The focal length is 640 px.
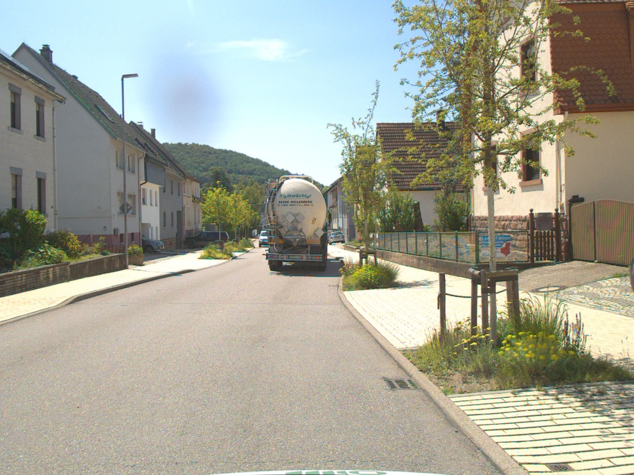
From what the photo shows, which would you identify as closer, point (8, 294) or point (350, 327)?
point (350, 327)

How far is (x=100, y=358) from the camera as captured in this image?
8211 millimetres

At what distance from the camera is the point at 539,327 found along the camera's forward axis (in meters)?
7.22

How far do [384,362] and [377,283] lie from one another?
35.2ft

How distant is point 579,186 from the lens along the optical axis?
18356 mm

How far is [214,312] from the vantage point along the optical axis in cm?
1343

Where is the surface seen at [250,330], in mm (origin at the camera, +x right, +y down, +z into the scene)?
(-1114, 1482, 10687)

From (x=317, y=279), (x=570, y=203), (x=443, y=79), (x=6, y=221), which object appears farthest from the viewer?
(x=317, y=279)

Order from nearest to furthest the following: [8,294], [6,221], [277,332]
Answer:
[277,332]
[8,294]
[6,221]

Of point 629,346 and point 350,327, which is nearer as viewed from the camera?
point 629,346

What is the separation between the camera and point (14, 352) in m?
8.70

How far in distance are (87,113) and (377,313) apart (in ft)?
99.5

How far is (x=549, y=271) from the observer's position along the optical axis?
16.7 meters

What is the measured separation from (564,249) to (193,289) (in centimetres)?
1093

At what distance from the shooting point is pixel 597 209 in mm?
16724

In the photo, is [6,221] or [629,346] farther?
[6,221]

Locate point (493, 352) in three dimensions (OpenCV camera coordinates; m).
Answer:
(1.90, 1.18, 6.93)

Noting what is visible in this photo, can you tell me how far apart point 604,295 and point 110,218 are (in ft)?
103

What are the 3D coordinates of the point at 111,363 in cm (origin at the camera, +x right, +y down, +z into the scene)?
(-254, 149, 787)

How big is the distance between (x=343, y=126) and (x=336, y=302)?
6.75 metres

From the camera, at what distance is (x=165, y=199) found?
54.8m

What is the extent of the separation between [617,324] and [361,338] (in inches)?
147

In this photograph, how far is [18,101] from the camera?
80.6 ft
